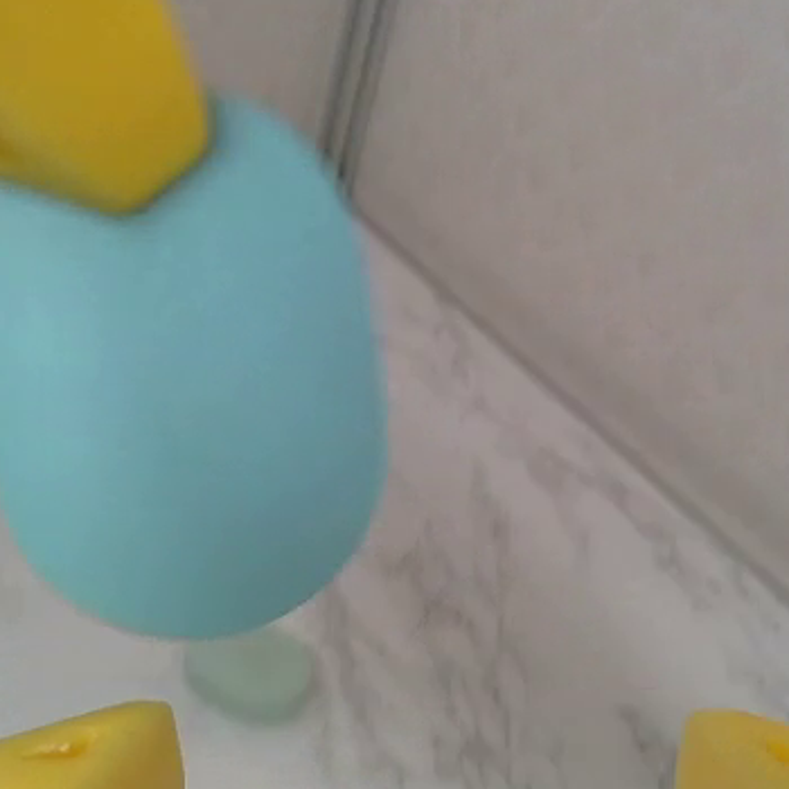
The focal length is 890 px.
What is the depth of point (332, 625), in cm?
46.3
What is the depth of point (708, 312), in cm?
61.9
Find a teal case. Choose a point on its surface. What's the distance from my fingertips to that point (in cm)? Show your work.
Where the fingertips would meet: at (427, 746), depth ≈ 9.3 cm
Teal case: at (181, 388), depth ≈ 8.6 cm
Ahead = object depth − fingertip depth = 8.6 − 9.3 = -0.7 cm
Right of the fingertips ≈ -2.4 cm
Down from the fingertips ≈ -3.7 cm
Straight-line distance = √(ahead² + right² + down²) = √((-0.7)² + (-2.4)² + (-3.7)²) = 4.5 cm
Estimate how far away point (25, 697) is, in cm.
38.6
